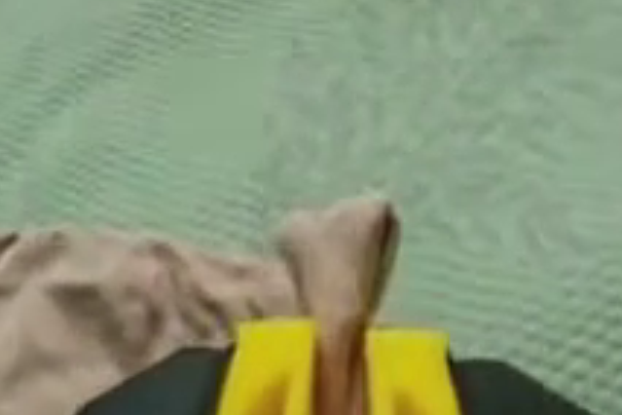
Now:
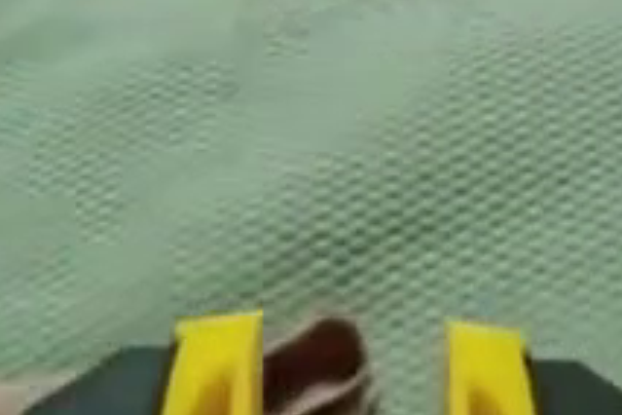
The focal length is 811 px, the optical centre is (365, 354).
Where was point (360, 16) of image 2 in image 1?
[414, 222]
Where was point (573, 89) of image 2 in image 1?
out of view
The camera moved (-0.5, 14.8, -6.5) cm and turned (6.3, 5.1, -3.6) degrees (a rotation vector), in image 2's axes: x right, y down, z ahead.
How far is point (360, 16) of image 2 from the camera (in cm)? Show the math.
Match in image 1: (414, 222)
Lens distortion: too large to triangulate
Depth by eye: about 37.6 cm
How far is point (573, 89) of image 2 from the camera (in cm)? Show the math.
Match in image 1: out of view, so can't triangulate
Depth by eye: about 33.0 cm
